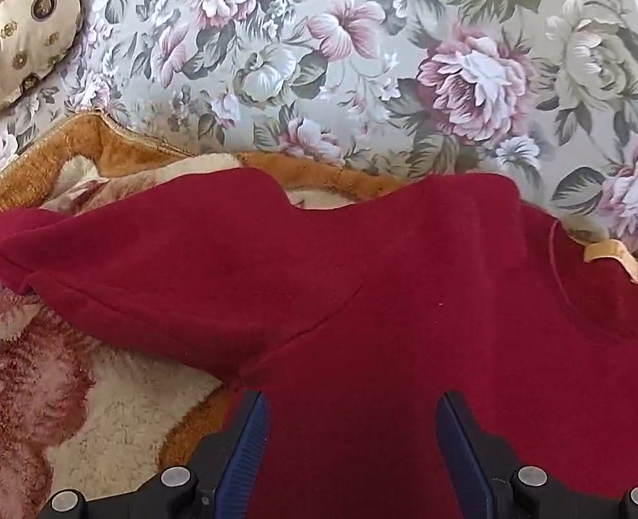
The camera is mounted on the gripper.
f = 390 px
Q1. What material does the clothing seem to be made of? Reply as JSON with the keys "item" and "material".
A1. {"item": "clothing", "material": "fabric"}

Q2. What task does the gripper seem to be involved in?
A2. It seems to be handling a garment that is laid out flat, perhaps to fold it.

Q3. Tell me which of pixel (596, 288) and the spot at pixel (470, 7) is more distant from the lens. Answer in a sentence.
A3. Between pixel (596, 288) and the spot at pixel (470, 7), the one lying at greater depth is the spot at pixel (470, 7).

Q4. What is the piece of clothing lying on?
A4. It is lying on a fuzzy, patterned blanket in brown, cream and pinkish tones.

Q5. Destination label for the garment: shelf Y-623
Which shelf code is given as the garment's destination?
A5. Shelf Y-623

